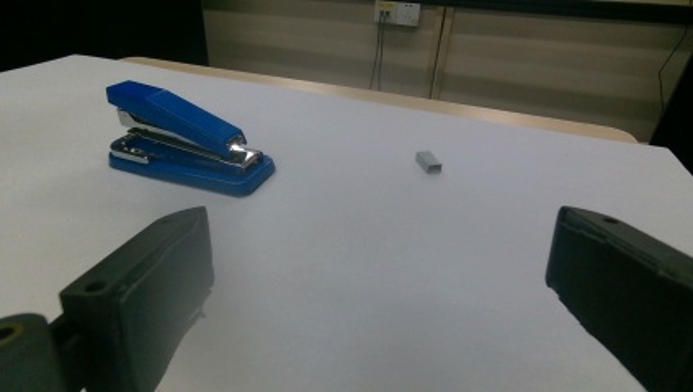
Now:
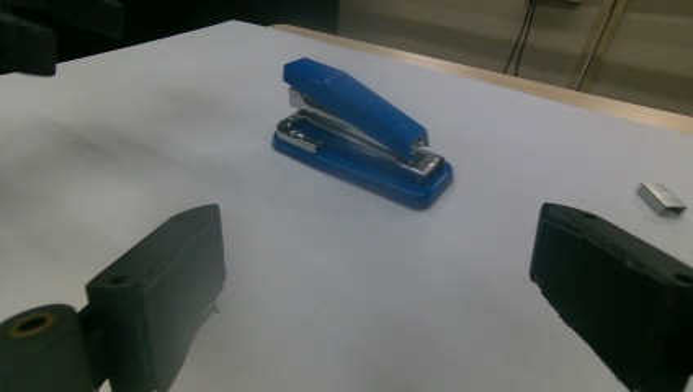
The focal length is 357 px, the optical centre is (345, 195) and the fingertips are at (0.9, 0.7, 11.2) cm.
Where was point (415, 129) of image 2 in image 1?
[232, 131]
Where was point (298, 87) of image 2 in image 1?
[124, 106]
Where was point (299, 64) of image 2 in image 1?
[122, 86]
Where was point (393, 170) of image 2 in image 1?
[219, 168]
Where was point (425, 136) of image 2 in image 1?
[242, 135]
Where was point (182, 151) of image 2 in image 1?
[11, 178]
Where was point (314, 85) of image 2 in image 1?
[136, 103]
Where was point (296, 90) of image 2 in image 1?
[123, 110]
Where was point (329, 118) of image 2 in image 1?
[158, 132]
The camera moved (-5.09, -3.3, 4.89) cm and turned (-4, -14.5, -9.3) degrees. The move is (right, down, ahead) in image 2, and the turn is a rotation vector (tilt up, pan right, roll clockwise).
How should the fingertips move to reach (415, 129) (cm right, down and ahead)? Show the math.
Match in image 1: (232, 131)
Lens distortion: small
Without the rotation = (232, 131) rotated by (4, 14.5, 9.3) degrees = (338, 98)
Parallax in x = 338 - 415 = -77 px
Pixels from centre = 338 - 345 = -7 px
Depth = (focal length · move right - pixels from centre · move ahead) / parallax = (357 · (-5.09) - (-7) · 4.89) / (-77) = (-1817.13 - (-34.23)) / (-77) = -1782.9 / (-77) = 23.2 cm
Right of the camera = (x - centre x) · depth / focal length = (415 - 345) · 23.2 / 357 = 4.5 cm
Down from the camera = (y - centre y) · depth / focal length = (129 - 195) · 23.2 / 357 = -4.3 cm
Offset = (right, down, depth) - fingertips = (4.5, -4.3, 23.2) - (0.9, 0.7, 11.2) = (3.6, -5.0, 12.0) cm
Between the fingers? no
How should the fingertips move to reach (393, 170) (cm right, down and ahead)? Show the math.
Match in image 1: (219, 168)
Lens distortion: small
Without the rotation = (219, 168) rotated by (4, 14.5, 9.3) degrees = (321, 133)
Parallax in x = 321 - 393 = -72 px
Pixels from centre = 321 - 345 = -24 px
Depth = (focal length · move right - pixels from centre · move ahead) / parallax = (357 · (-5.09) - (-24) · 4.89) / (-72) = (-1817.13 - (-117.36)) / (-72) = -1699.77 / (-72) = 23.6 cm
Right of the camera = (x - centre x) · depth / focal length = (393 - 345) · 23.6 / 357 = 3.2 cm
Down from the camera = (y - centre y) · depth / focal length = (170 - 195) · 23.6 / 357 = -1.7 cm
Offset = (right, down, depth) - fingertips = (3.2, -1.7, 23.6) - (0.9, 0.7, 11.2) = (2.3, -2.4, 12.4) cm
Between the fingers? no
